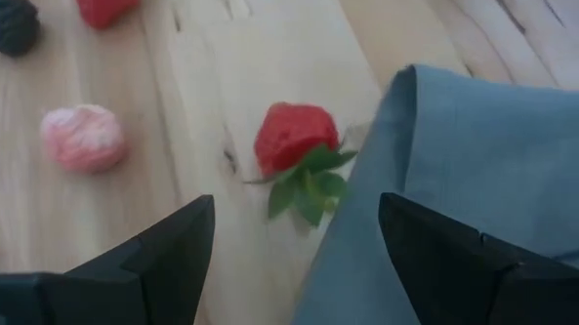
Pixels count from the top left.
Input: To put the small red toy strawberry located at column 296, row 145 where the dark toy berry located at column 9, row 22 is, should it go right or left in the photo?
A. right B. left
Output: B
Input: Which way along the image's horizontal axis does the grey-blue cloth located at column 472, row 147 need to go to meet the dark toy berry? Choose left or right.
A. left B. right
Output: A
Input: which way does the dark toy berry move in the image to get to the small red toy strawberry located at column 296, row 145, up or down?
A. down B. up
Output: A
